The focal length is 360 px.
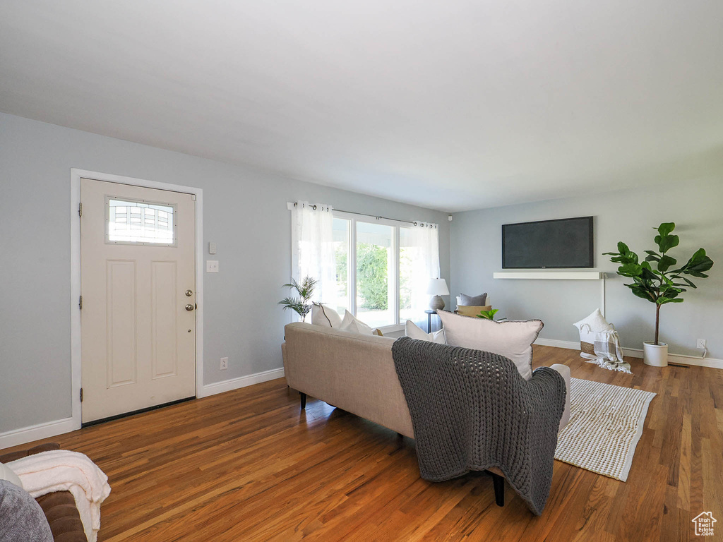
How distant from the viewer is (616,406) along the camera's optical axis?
3.20 meters

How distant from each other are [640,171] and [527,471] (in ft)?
13.2

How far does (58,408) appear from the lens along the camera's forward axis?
2809 mm

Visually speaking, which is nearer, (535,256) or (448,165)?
(448,165)

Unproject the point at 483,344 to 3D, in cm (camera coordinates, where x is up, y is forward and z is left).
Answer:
(-42, 205, -70)

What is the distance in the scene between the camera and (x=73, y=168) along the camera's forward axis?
113 inches

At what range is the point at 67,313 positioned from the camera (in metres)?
2.84

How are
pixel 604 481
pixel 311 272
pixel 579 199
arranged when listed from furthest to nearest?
pixel 579 199 → pixel 311 272 → pixel 604 481

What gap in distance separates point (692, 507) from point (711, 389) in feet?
8.30

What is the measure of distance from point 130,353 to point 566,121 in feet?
13.3

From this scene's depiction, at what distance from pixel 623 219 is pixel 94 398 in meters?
6.52

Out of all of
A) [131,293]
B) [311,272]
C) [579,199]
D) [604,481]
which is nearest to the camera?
[604,481]

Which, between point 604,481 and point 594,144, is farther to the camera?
point 594,144

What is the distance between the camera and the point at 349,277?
5.14 metres

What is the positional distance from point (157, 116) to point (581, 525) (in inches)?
141

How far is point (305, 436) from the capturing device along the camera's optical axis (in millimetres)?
2693

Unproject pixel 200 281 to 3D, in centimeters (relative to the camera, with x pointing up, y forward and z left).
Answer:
(-10, 357, 160)

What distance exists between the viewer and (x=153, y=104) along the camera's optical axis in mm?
2447

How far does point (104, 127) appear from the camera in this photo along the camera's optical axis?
283 centimetres

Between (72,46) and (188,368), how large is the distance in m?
2.70

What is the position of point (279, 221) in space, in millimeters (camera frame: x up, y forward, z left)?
(586, 4227, 960)

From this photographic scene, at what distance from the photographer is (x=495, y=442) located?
178cm
